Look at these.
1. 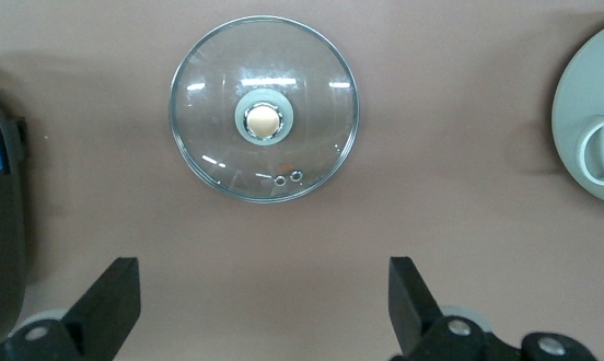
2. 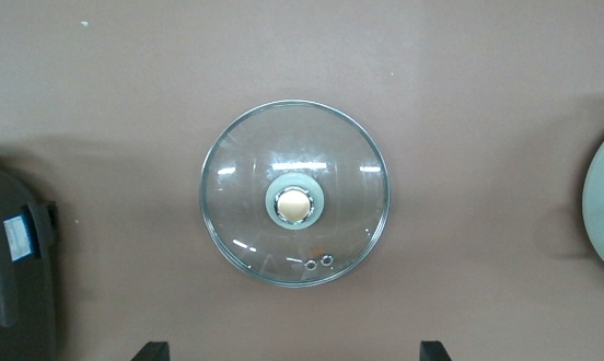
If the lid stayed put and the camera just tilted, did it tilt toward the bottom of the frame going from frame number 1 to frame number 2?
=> No
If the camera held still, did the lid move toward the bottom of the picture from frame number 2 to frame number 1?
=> No
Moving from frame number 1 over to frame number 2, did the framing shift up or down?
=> Up
